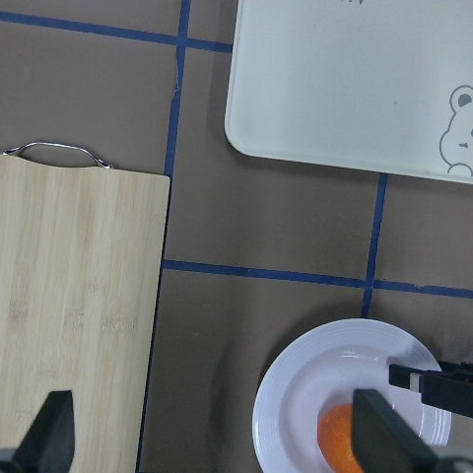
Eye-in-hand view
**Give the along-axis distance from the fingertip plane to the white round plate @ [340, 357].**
33.8 centimetres from the fingertips.

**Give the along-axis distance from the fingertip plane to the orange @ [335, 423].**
30.4 centimetres from the fingertips.

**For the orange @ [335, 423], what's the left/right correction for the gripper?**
I'd say 15.6 centimetres right.

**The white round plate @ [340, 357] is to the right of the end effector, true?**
Yes.

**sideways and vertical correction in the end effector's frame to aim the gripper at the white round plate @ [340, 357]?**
It's 17.1 centimetres right and 11.3 centimetres down in the gripper's frame.

